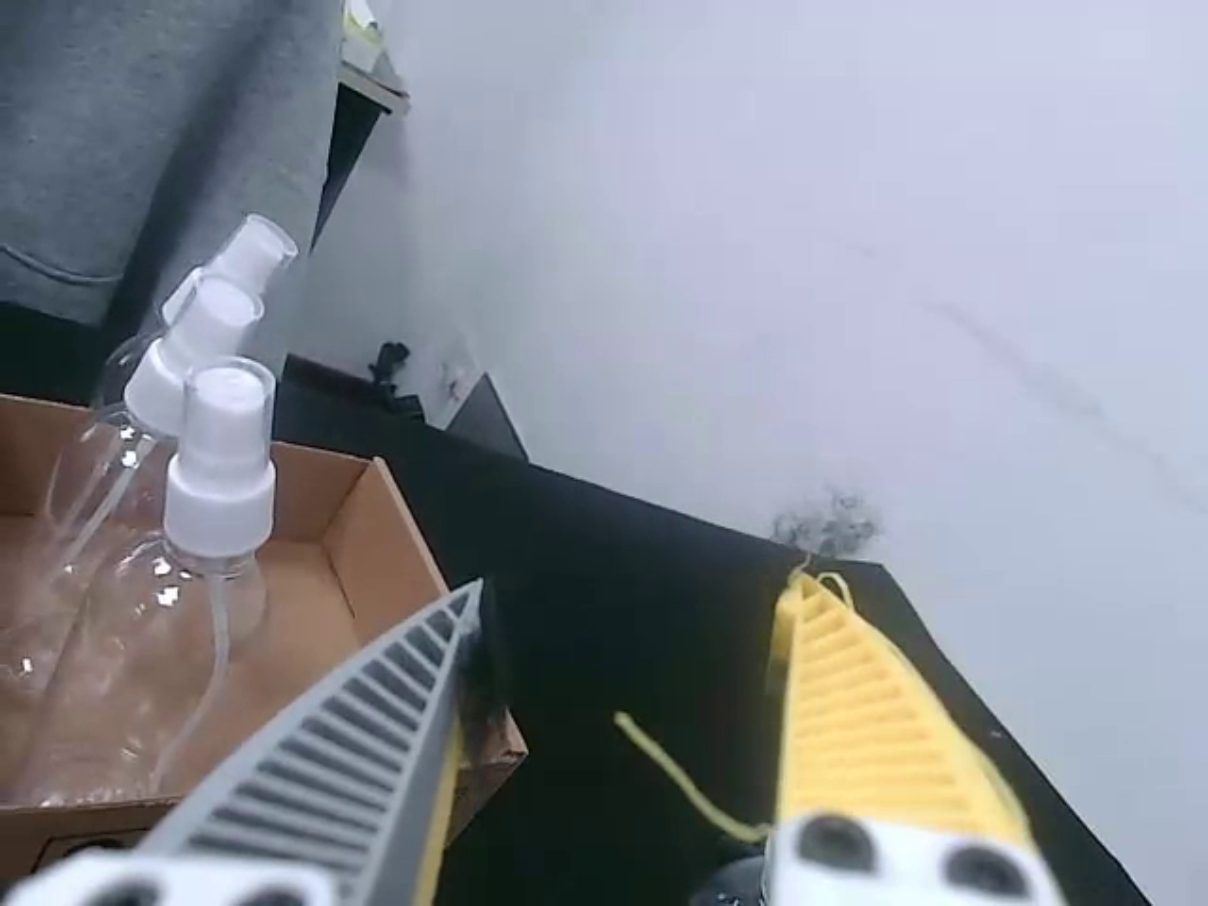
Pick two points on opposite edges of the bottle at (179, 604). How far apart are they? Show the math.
Actual span ≈ 4.2 cm
Edges: (102, 566), (254, 641)
Span in the image = √((254 - 102)² + (641 - 566)²) = 169 px
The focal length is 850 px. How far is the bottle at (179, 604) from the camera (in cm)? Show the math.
Distance = focal length × actual span / span in the image = 850 × 4.2 / 169 = 21.1 cm
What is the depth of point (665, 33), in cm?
136.9
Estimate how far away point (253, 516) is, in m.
0.20
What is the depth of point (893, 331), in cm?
91.8
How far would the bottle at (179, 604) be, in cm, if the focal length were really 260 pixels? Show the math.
Distance = focal length × actual span / span in the image = 260 × 4.2 / 169 = 6.5 cm
